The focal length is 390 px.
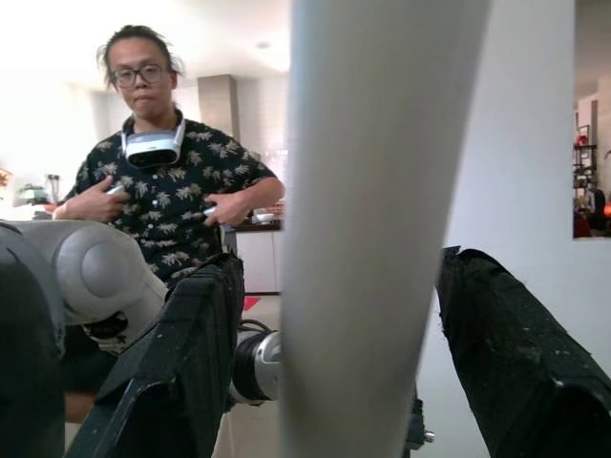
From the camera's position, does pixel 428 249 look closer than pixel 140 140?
Yes

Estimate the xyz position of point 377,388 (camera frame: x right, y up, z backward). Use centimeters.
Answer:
(1.5, -3.4, -8.1)

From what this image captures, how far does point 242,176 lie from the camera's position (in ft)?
3.36

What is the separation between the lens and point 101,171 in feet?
3.31

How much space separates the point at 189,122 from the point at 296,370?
105.1 centimetres

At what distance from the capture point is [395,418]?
0.280ft

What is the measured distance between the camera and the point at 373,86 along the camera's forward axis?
62mm

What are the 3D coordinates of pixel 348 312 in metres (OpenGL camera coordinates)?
(0.008, -0.017, -0.075)

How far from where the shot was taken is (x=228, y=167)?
101.9 cm

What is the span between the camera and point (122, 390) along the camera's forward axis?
0.199 feet

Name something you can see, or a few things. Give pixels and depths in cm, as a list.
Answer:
- person [161, 180]: 99.8 cm
- leg [378, 229]: 7.1 cm

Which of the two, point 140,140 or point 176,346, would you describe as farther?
point 140,140

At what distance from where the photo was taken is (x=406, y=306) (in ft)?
0.25

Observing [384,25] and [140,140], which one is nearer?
[384,25]

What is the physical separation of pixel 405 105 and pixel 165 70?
105.8 centimetres

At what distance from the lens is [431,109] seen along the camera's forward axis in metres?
0.06
